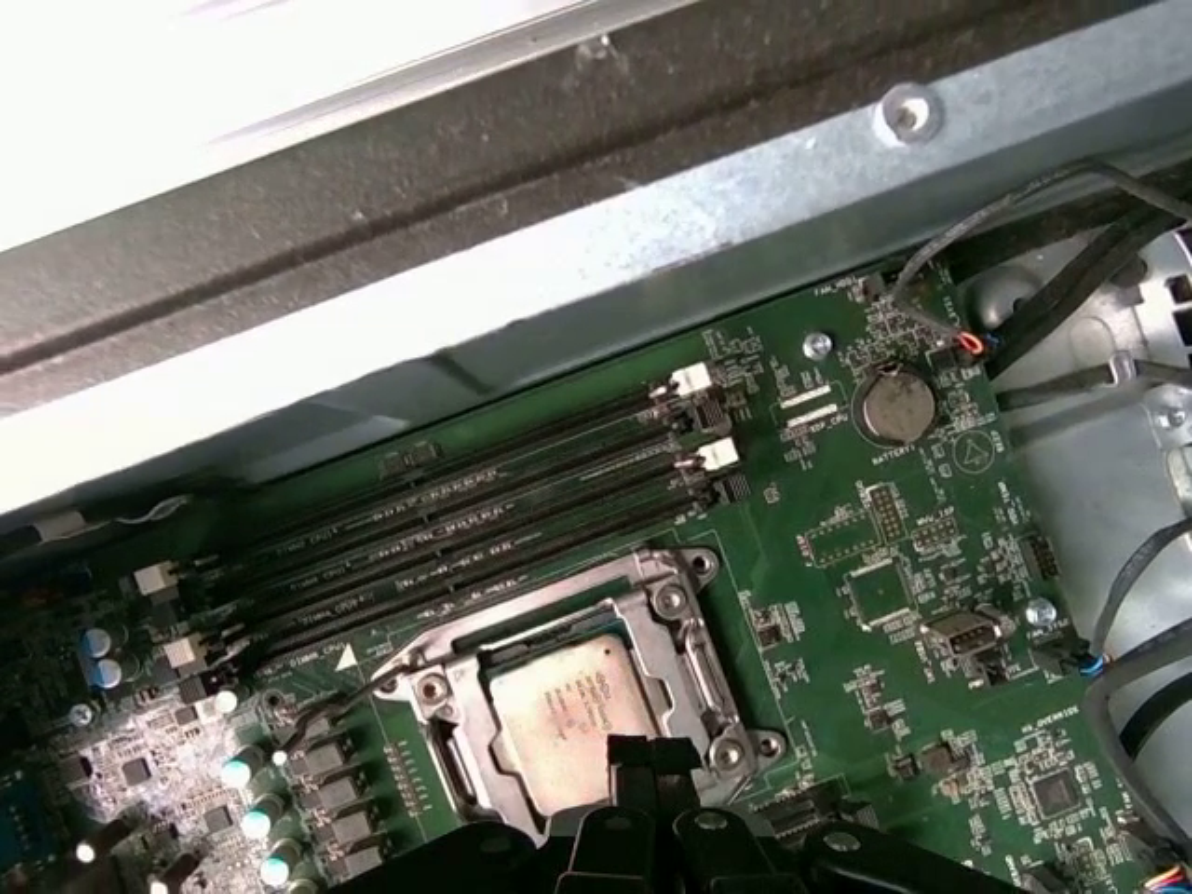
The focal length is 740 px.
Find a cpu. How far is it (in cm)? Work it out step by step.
Location: (570, 717)
Edges: (494, 757), (645, 699)
Apparent span = sqrt((645 - 494)**2 + (757 - 699)**2) = 162 px
True span ~ 4.4 cm
Distance from the camera = focal length * true span / apparent span = 740 * 4.4 / 162 = 20.1 cm
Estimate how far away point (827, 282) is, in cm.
20.7
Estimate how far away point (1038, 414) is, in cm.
22.6
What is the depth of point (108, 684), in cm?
19.5
